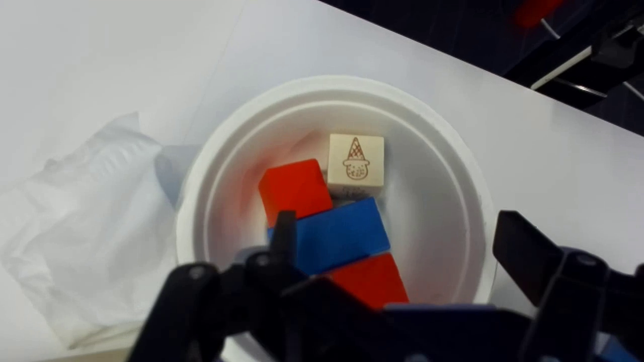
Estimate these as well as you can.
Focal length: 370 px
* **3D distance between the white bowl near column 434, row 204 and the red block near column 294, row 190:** 9 centimeters
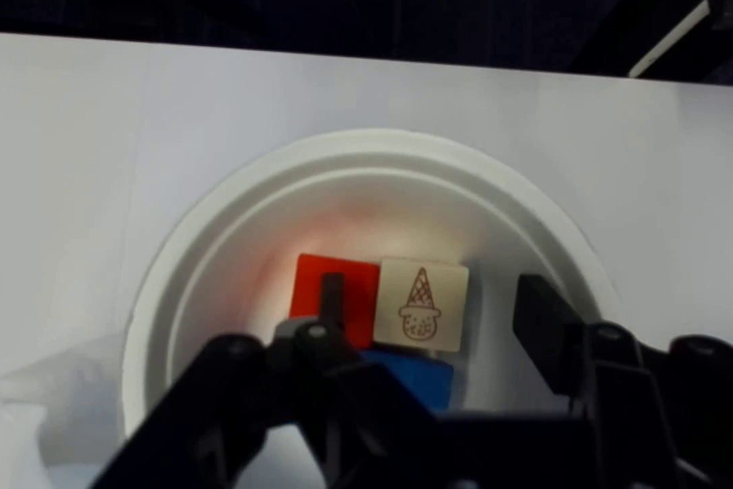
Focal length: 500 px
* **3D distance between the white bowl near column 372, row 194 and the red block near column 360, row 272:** 3 centimeters
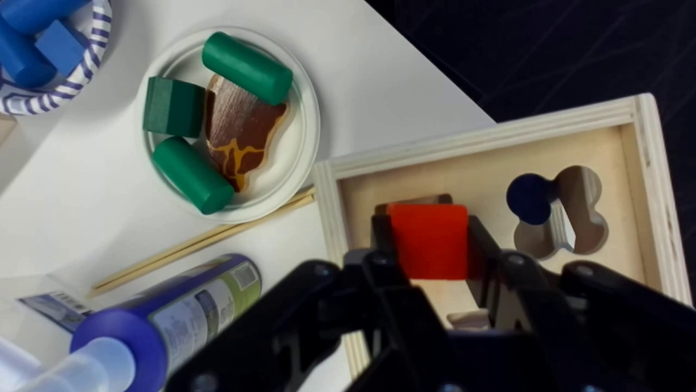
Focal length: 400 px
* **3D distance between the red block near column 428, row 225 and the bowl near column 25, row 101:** 33 centimeters
